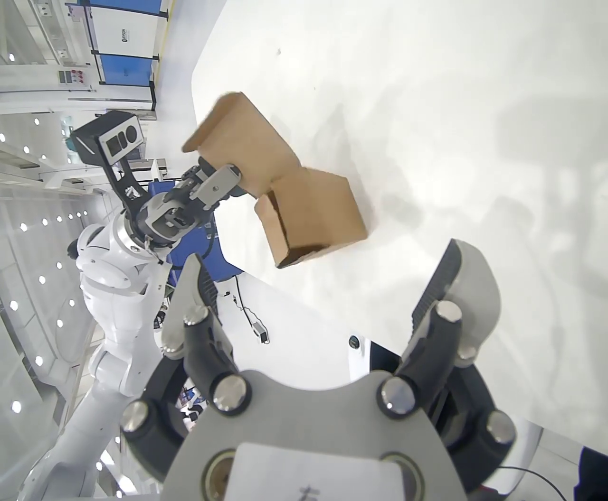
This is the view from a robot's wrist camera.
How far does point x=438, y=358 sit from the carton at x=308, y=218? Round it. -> 7 in
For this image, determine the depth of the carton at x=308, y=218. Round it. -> 9 in
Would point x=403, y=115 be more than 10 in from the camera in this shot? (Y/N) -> N
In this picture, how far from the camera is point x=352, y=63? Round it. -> 9 in
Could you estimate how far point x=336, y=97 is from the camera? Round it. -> 10 in
